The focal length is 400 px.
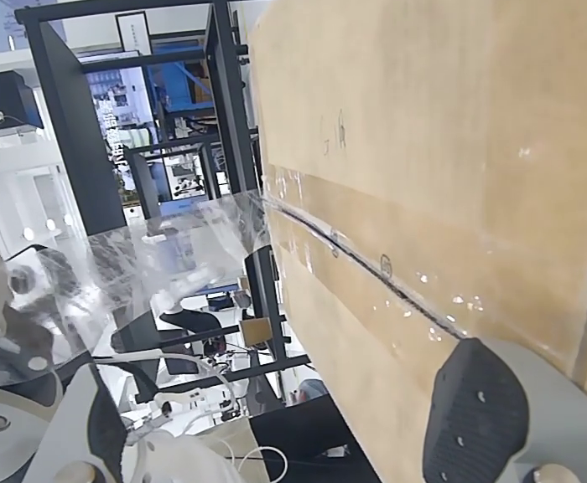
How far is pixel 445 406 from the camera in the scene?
0.09m

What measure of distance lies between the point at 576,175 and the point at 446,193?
0.04 m

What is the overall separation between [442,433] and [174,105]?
3834 mm

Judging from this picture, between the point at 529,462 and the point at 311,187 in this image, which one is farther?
the point at 311,187

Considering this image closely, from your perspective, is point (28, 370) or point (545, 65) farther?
point (28, 370)

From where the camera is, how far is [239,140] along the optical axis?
0.87 meters

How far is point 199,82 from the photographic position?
3597 mm

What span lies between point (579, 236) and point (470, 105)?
0.127 ft

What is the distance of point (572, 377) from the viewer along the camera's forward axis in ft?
0.24

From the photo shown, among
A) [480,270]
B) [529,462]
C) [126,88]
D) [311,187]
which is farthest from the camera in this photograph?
[126,88]

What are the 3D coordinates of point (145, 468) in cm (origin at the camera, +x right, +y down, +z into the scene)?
(-9.9, 14.9, 24.2)

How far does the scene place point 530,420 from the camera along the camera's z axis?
0.07m

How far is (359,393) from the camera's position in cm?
20.5

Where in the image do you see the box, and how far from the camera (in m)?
(457,88), 0.097 m

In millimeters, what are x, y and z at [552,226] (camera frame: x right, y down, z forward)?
(50, -3, 77)

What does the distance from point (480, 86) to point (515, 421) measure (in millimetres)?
70

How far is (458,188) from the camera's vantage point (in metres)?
0.10

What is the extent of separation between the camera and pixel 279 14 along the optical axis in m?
0.22
